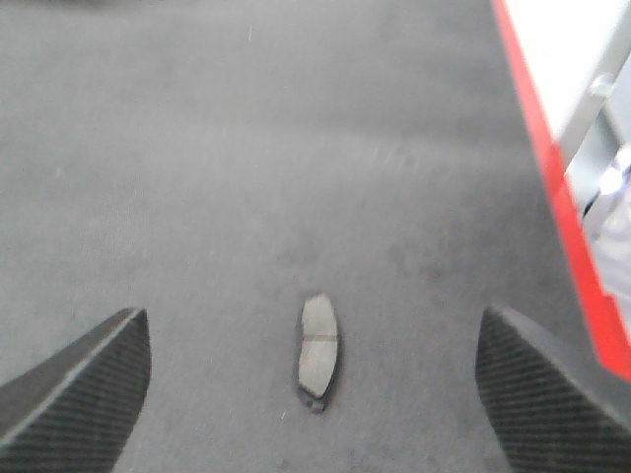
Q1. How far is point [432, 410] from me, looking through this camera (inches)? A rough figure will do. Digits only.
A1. 16

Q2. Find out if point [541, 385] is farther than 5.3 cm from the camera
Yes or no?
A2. yes

